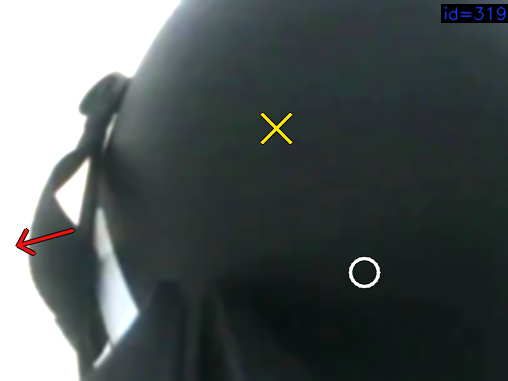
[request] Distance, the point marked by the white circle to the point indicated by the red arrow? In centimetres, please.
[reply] 45.5 cm
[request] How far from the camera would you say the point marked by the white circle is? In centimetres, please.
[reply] 11.0 cm
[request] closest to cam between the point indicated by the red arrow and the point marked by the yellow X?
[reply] the point marked by the yellow X
